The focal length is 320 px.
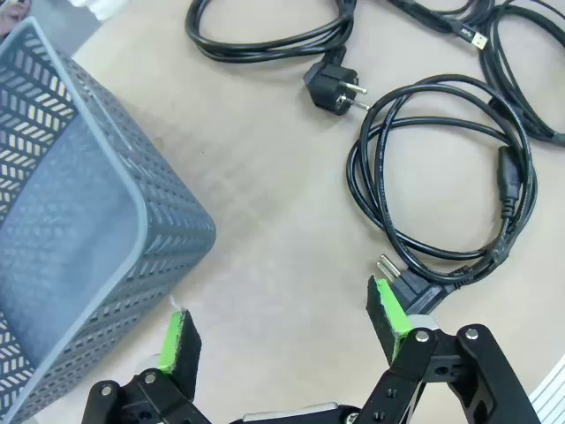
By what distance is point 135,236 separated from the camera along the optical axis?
0.251 meters

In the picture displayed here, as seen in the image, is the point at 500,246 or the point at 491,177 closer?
the point at 500,246

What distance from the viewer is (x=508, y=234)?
0.205 meters

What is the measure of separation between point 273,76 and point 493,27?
225mm

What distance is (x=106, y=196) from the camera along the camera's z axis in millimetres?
257

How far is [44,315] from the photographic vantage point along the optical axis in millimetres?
258

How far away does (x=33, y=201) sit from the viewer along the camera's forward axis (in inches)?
10.50

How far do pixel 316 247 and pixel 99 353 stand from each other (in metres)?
0.198

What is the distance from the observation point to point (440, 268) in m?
0.226

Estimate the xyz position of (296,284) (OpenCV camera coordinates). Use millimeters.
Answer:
(9, 51, 237)

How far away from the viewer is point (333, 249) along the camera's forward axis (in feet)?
0.776

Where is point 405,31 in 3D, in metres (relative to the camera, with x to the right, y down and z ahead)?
(0.110, -0.168, 0.242)

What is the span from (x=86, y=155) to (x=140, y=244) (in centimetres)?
20.0

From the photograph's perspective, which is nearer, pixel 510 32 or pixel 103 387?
pixel 103 387

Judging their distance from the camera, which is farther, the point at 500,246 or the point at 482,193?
the point at 482,193

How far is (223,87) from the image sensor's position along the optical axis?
254 mm

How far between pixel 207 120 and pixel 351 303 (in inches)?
7.34

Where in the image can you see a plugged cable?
[509, 182]
